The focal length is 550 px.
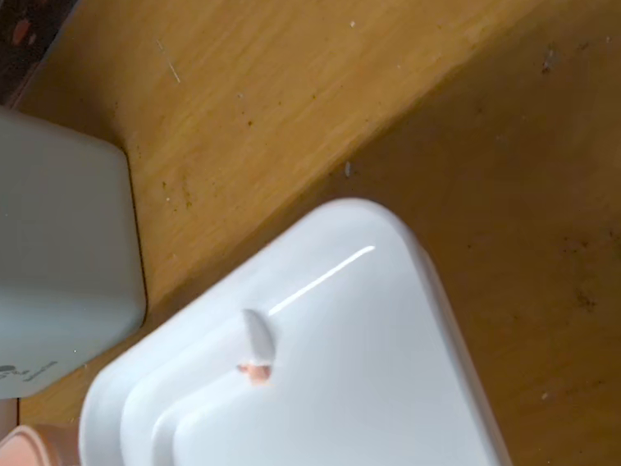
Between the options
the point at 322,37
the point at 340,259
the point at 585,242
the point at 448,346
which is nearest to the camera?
the point at 448,346

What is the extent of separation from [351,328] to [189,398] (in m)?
0.077

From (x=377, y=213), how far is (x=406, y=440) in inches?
2.38

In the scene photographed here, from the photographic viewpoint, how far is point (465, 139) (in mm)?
257

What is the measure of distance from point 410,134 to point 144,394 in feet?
0.548

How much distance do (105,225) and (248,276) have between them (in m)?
0.258

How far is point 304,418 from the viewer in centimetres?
17.4

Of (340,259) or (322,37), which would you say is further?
(322,37)

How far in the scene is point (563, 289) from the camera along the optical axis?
0.215m

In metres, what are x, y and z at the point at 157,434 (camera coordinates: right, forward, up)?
(-0.058, 0.207, -0.073)

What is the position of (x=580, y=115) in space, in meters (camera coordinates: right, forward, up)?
(0.110, 0.224, 0.043)

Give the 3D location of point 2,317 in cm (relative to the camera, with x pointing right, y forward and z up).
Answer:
(-18.5, 34.3, -5.0)

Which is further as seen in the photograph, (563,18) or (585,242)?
(563,18)

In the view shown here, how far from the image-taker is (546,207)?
0.226m

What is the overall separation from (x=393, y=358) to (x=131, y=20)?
40.9 cm

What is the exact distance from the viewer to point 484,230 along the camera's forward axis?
243 millimetres

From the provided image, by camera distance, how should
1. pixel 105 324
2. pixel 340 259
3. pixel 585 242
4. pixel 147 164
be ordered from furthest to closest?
pixel 147 164
pixel 105 324
pixel 585 242
pixel 340 259

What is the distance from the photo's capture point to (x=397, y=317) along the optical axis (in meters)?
0.156

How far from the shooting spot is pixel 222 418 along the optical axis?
0.195 metres

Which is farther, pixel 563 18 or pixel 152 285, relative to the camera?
pixel 152 285

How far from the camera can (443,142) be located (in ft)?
0.867

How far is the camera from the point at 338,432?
16.5cm

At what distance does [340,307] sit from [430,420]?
44 mm
